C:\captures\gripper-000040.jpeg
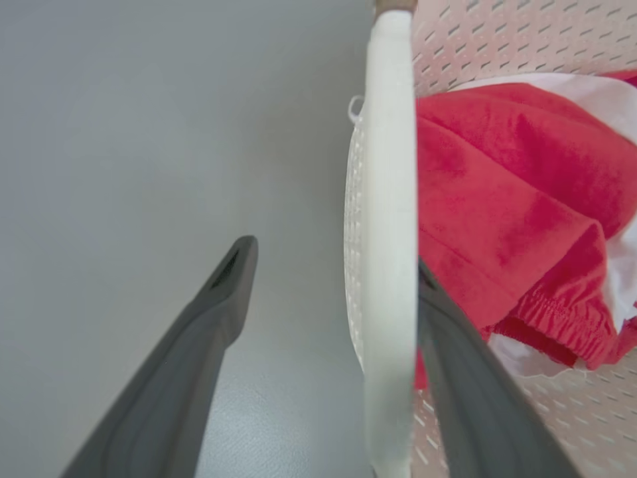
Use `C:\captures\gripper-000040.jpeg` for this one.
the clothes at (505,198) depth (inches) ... 6
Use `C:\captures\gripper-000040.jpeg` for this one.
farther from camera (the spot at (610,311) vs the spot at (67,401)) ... spot at (67,401)
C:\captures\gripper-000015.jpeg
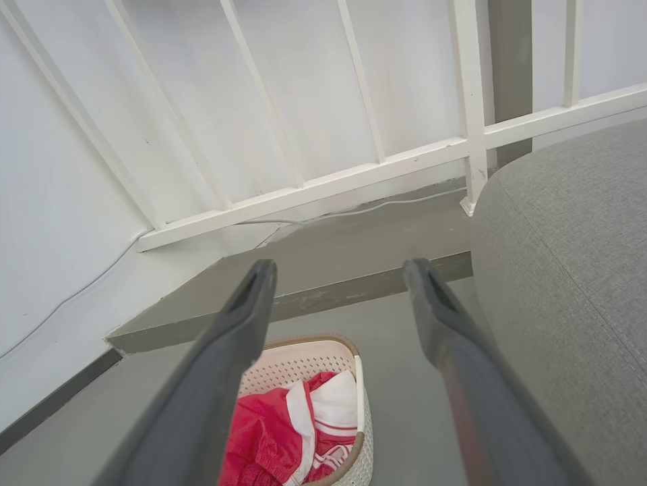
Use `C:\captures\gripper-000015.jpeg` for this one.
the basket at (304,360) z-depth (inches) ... 23
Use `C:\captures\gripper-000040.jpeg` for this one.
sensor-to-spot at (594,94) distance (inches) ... 6
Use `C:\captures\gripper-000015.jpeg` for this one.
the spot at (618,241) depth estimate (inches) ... 10
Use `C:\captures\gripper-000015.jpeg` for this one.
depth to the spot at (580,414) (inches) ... 9
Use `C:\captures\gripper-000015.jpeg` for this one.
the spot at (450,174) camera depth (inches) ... 38
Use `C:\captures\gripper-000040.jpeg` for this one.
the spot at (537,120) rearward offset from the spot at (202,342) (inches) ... 3
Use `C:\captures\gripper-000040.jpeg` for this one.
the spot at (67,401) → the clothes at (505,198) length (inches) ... 12
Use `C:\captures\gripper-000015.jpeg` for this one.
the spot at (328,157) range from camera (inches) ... 40
